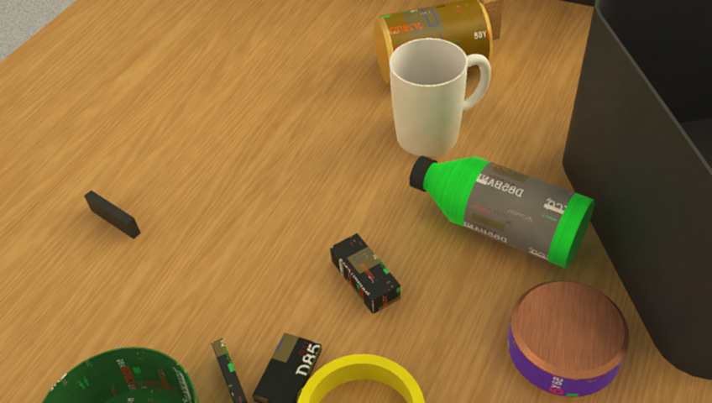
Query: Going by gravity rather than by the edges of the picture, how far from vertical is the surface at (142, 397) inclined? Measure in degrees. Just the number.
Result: 90
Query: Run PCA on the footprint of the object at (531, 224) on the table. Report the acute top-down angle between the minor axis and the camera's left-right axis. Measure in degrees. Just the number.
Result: 54
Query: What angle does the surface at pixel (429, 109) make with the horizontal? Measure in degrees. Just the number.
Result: 88
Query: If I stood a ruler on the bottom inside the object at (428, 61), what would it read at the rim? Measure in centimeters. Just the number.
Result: 9
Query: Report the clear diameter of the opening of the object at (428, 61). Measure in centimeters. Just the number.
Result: 7
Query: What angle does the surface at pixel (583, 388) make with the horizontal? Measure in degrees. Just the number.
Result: 90
